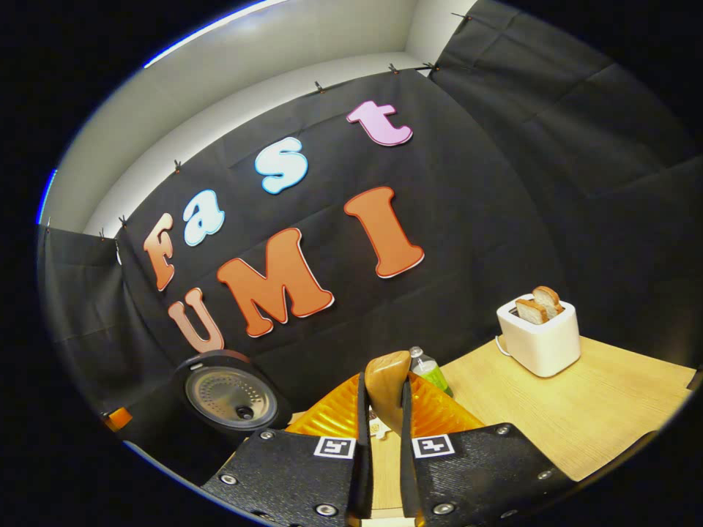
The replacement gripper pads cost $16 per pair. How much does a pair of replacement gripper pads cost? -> $16
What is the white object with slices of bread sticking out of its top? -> It is a toaster.
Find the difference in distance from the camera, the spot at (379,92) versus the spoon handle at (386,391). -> About 0.618 m.
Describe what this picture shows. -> A fisheye view of a gripper holding a wooden object over a light wood table, with a white toaster to the right and colourful letters spelling "Fast UMI" on a black cloth backdrop.
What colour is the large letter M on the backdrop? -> Orange
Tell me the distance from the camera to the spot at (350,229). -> About 0.735 m.
